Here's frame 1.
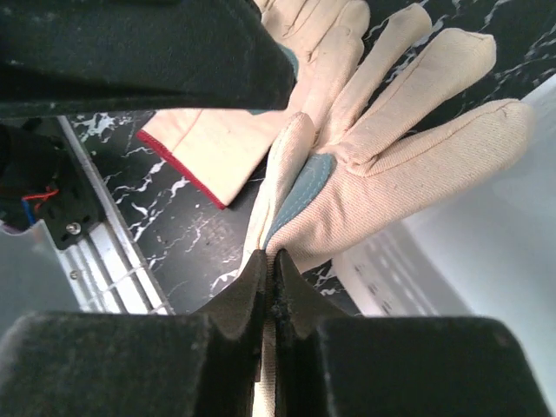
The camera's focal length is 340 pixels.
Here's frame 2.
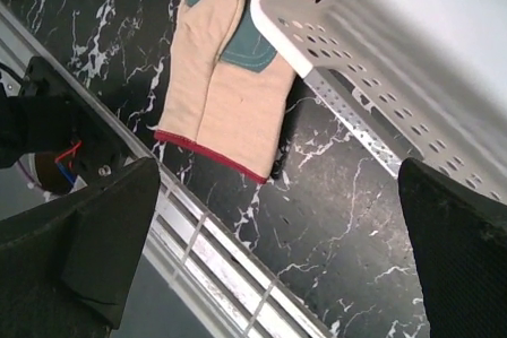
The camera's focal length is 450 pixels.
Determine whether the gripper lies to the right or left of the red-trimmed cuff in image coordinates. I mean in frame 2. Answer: right
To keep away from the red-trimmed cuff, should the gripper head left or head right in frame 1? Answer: right
